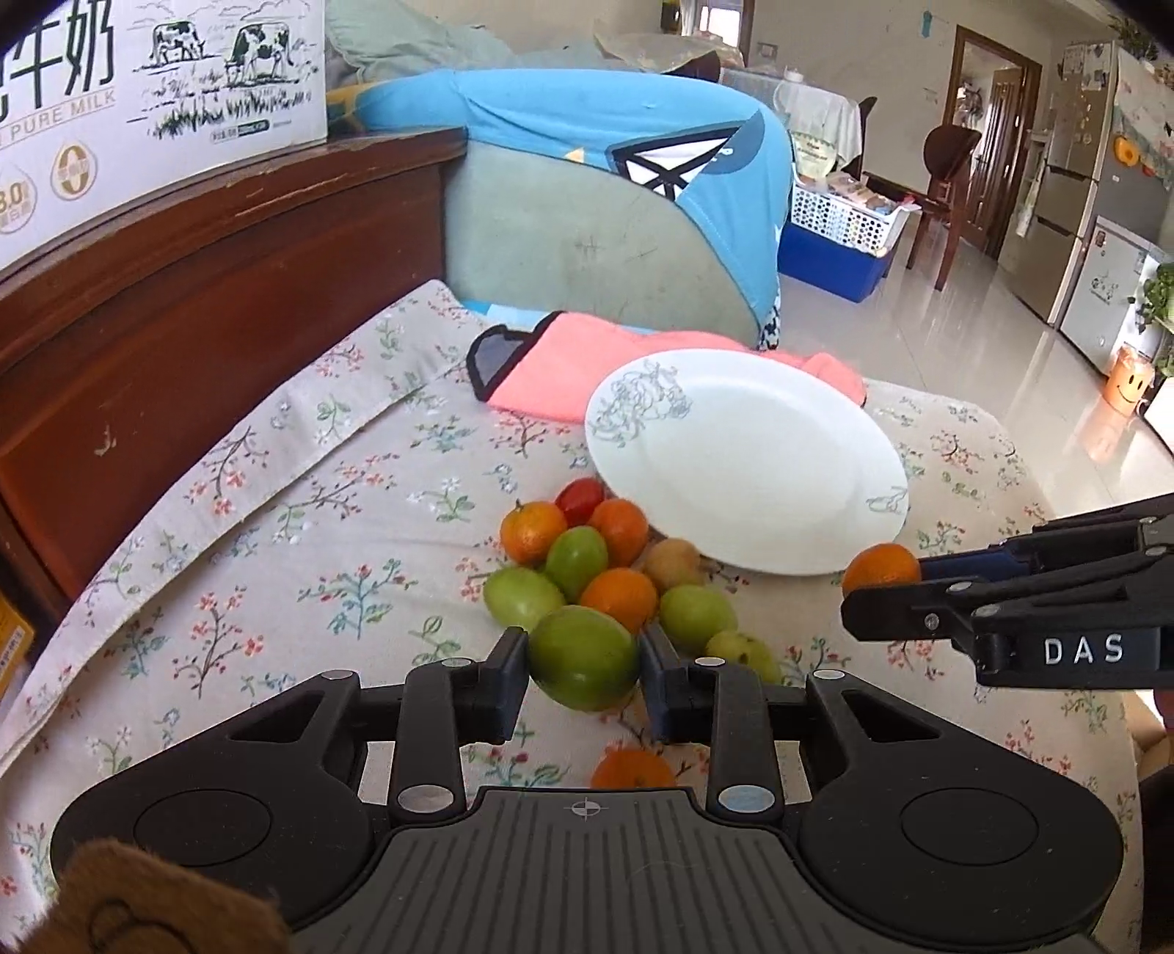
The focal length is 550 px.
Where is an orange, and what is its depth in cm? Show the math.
Position in the image: (625, 594)
Edge pixels: (594, 579), (655, 613)
Apparent size = sqrt((655 - 594)^2 + (613 - 579)^2) = 70 px
Real size: about 2.9 cm
Distance from the camera = focal length * real size / apparent size = 550 * 2.9 / 70 = 22.8 cm
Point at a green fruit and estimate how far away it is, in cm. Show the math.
Position in the image: (580, 654)
Edge pixels: (582, 607), (582, 710)
Apparent size = 710 - 607 = 103 px
Real size: about 2.8 cm
Distance from the camera = focal length * real size / apparent size = 550 * 2.8 / 103 = 15.0 cm
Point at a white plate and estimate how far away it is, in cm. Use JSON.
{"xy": [748, 459], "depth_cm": 32.4}
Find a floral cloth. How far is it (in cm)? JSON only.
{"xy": [332, 534], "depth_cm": 26.5}
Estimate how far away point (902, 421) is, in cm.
40.1
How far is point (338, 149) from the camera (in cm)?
28.2
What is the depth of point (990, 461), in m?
0.373
